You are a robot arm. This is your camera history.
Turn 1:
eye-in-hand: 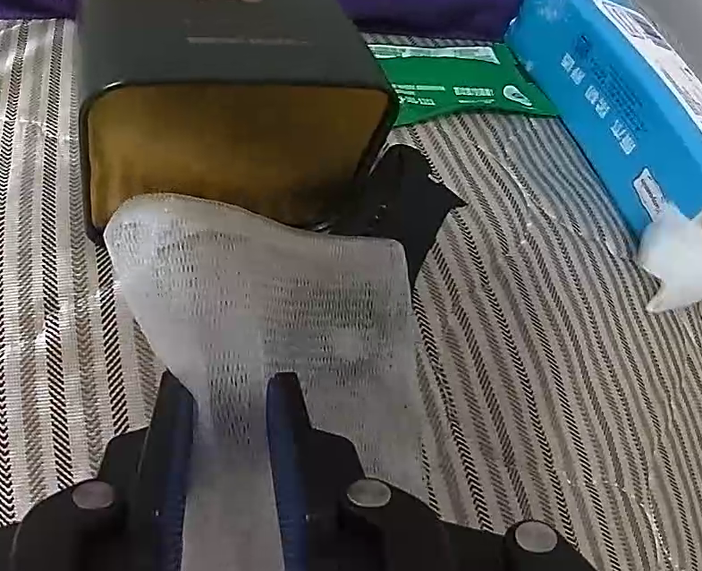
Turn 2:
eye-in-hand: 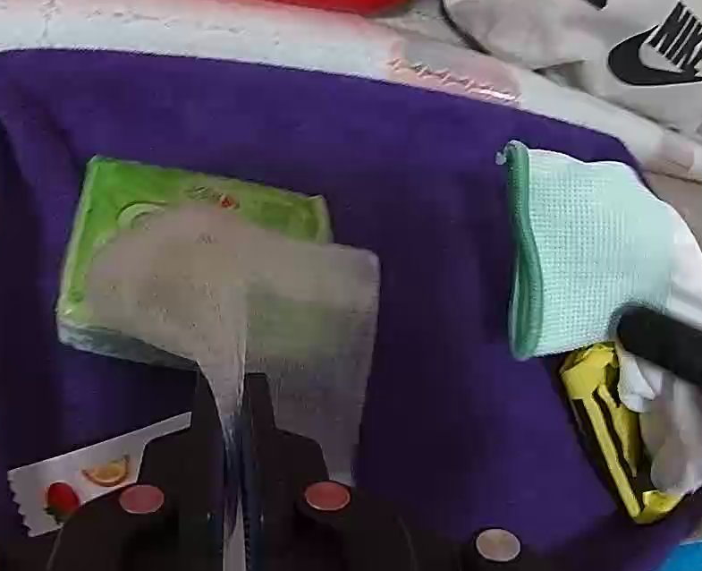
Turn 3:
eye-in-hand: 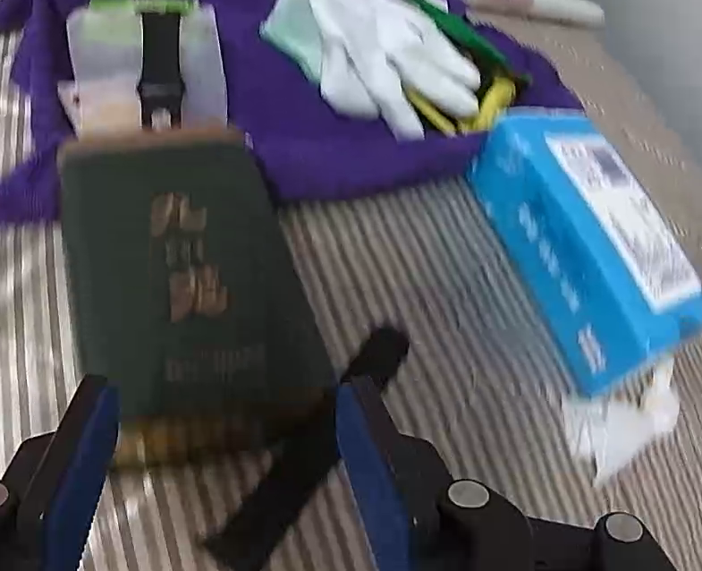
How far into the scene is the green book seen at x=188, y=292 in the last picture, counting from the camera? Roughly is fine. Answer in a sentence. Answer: By my estimate, the green book seen at x=188, y=292 in the last picture is 167 millimeters from the camera.
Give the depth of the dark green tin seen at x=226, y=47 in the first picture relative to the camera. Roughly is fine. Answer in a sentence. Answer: The photo places the dark green tin seen at x=226, y=47 in the first picture at a depth of 117 millimeters.
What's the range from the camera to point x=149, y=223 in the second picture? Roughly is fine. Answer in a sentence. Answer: The z-distance from the camera to point x=149, y=223 in the second picture is 132 millimeters.
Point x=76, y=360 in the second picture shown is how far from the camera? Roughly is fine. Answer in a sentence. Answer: Seen from the camera, point x=76, y=360 in the second picture shown lies at a depth of 137 millimeters.
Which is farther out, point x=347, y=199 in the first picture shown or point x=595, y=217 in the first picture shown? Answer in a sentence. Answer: Given point x=347, y=199 in the first picture shown and point x=595, y=217 in the first picture shown, the farther one from the lens is point x=595, y=217 in the first picture shown.
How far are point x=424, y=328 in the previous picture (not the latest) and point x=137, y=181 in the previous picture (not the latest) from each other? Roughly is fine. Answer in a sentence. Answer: As the crow flies, point x=424, y=328 in the previous picture (not the latest) to point x=137, y=181 in the previous picture (not the latest) is 115 millimeters.
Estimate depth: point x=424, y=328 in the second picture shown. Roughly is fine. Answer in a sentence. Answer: The distance between the lens and point x=424, y=328 in the second picture shown is 203 millimeters.
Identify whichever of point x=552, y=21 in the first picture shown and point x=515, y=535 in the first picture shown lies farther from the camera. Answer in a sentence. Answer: As for point x=552, y=21 in the first picture shown and point x=515, y=535 in the first picture shown, the farther away is point x=552, y=21 in the first picture shown.
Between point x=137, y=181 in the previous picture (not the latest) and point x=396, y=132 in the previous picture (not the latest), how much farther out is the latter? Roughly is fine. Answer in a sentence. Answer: With point x=137, y=181 in the previous picture (not the latest) set to zero depth, point x=396, y=132 in the previous picture (not the latest) sits at 71 millimeters.
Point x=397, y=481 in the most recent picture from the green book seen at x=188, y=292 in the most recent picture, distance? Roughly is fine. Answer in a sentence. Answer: The straight-line distance between point x=397, y=481 in the most recent picture and the green book seen at x=188, y=292 in the most recent picture is 104 millimeters.
